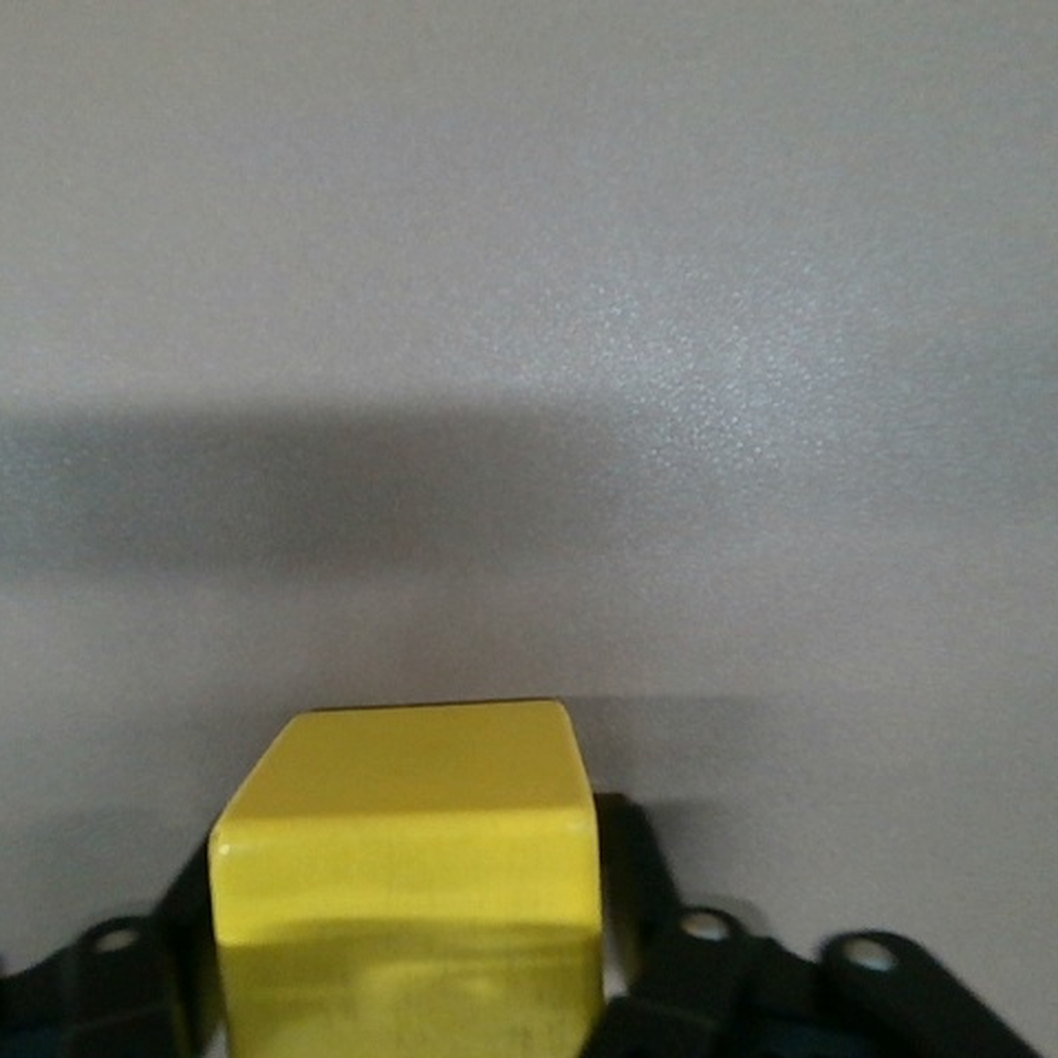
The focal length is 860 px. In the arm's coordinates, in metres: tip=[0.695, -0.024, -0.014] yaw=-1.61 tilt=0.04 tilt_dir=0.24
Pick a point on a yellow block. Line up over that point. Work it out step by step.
Yellow block: pixel (404, 854)
Where the gripper would land: (434, 842)
Offset right in the image: about 0.000 m
Offset up in the image: about 0.023 m
Image right, in the arm's axes = (cos(yaw), sin(yaw)) = (cos(-1.61), sin(-1.61)) = (-0.039, -0.999)
Image up, in the arm's axes = (-sin(yaw), cos(yaw)) = (0.999, -0.039)
Move = offset right * image right + offset up * image up = 0.000 * (-0.039, -0.999) + 0.023 * (0.999, -0.039) = (0.023, -0.001) m
New position = tip + move = (0.695, -0.024) + (0.023, -0.001) = (0.718, -0.025) m
Distance to move = sqrt(0.023^2 + (-0.001)^2) = 0.023 m
Lined up to begin with (within 0.02 m)? 0.023 >= 0.02, so no
